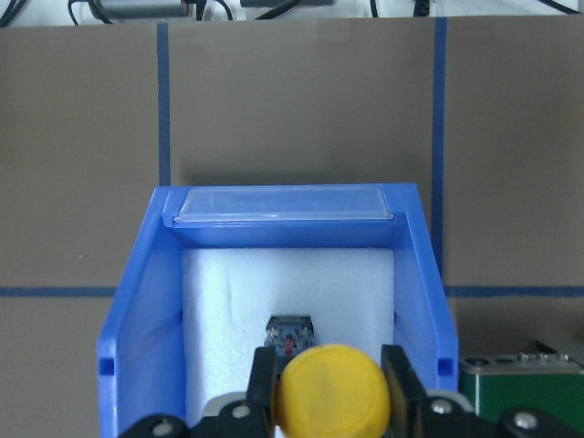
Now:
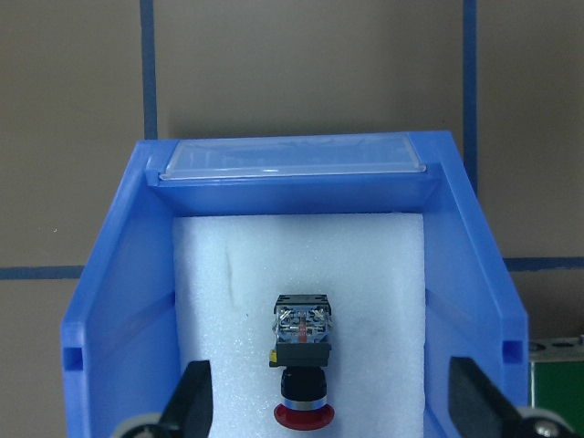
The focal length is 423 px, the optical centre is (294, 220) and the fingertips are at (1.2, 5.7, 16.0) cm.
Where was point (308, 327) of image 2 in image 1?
[294, 342]
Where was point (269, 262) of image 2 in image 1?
[263, 288]
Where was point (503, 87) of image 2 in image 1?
[465, 141]
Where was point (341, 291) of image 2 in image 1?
[323, 313]
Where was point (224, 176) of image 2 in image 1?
[226, 220]
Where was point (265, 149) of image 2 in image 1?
[261, 196]
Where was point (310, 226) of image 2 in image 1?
[298, 259]
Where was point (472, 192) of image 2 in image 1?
[427, 235]
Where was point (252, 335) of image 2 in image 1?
[247, 348]
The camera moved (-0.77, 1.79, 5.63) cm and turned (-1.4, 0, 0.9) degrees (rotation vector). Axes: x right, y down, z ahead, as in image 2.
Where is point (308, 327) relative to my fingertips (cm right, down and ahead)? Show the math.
Match in image 1: (294, 342)
Lens distortion: small, but the parallax is too slight for a reliable depth
Depth by eye ≈ 25.9 cm
Right of the camera = (x − centre x) × depth ÷ focal length = (308 − 294) × 25.9 ÷ 423 = 0.9 cm
Down from the camera = (y − centre y) × depth ÷ focal length = (327 − 220) × 25.9 ÷ 423 = 6.6 cm
From the fingertips = (right, down, depth) − fingertips = (0.9, 6.6, 25.9) − (1.2, 5.7, 16.0) = (-0.3, 0.9, 9.9) cm
Between the fingers? no
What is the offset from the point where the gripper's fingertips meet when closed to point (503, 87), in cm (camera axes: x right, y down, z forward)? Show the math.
Match in image 1: (465, 141)
Lens distortion: small
Without the rotation = (465, 141) rotated by (1.4, 0, -0.9) degrees = (464, 128)
Parallax in y = 128 − 87 = 41 px
Pixels from centre = 128 − 220 = -92 px
Depth = (focal length × move down − pixels from centre × move ahead) ÷ parallax = (423 × 1.79 − (-92) × 5.63) ÷ 41 = (757.17 − (-517.96)) ÷ 41 = 1275.13 ÷ 41 = 31.1 cm
Right of the camera = (x − centre x) × depth ÷ focal length = (503 − 294) × 31.1 ÷ 423 = 15.4 cm
Down from the camera = (y − centre y) × depth ÷ focal length = (87 − 220) × 31.1 ÷ 423 = -9.8 cm
From the fingertips = (right, down, depth) − fingertips = (15.4, -9.8, 31.1) − (1.2, 5.7, 16.0) = (14.2, -15.5, 15.1) cm
Between the fingers? no
